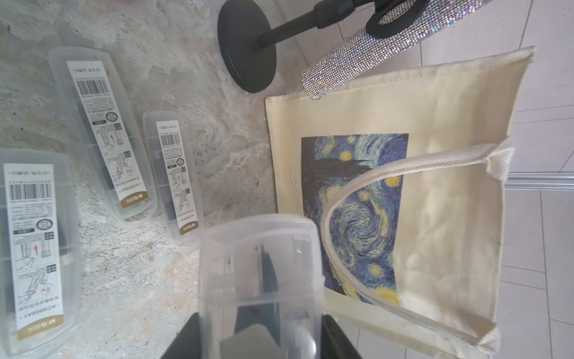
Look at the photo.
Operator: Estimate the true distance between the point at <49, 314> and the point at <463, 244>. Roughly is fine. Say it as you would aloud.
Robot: fourteen inches
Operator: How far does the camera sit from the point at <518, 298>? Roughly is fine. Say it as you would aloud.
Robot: twenty-four inches
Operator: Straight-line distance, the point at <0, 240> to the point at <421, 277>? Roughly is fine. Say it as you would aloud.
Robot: fourteen inches
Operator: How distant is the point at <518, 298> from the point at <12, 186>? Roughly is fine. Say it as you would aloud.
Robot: thirty-six inches
